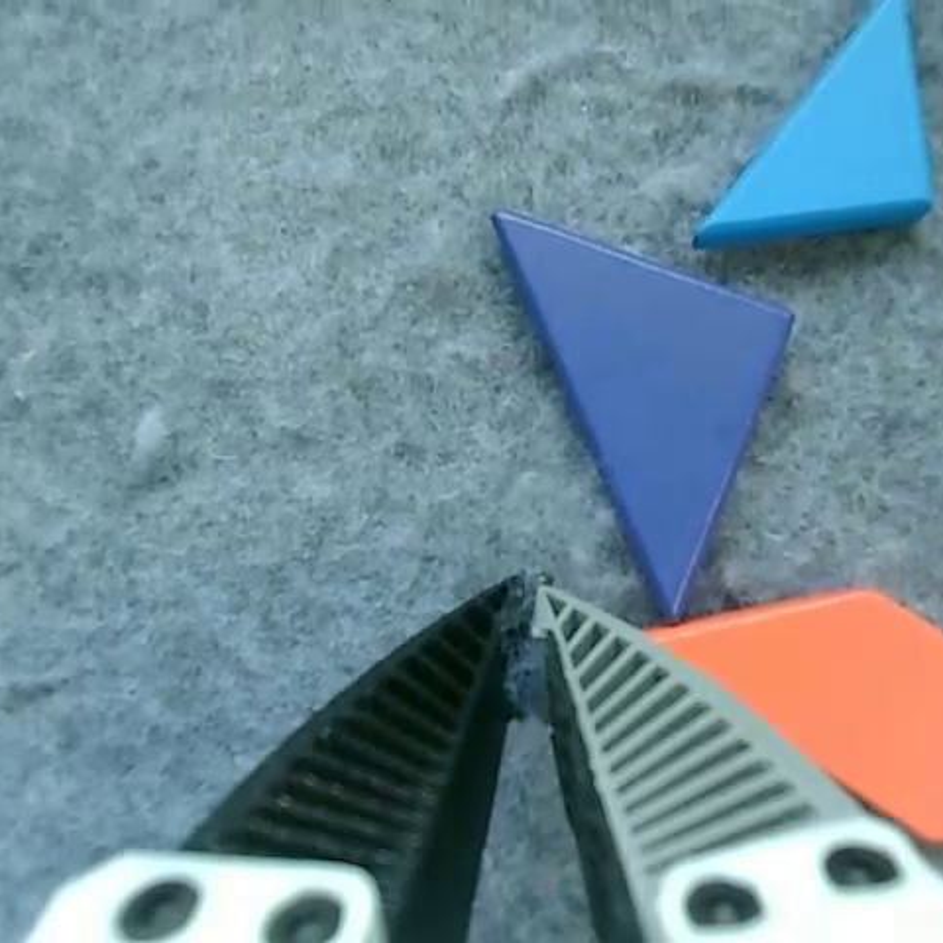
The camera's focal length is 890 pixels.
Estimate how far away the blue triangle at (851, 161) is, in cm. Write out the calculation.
Real size ≈ 2.4 cm
Edge pixels: (791, 114), (920, 216)
Apparent size = √((920 − 791)² + (216 − 114)²) = 164 px
Depth = focal length × real size ÷ apparent size = 890 × 2.4 ÷ 164 = 13.0 cm
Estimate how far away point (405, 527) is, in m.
0.138
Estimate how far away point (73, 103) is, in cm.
14.7
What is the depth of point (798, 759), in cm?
8.9
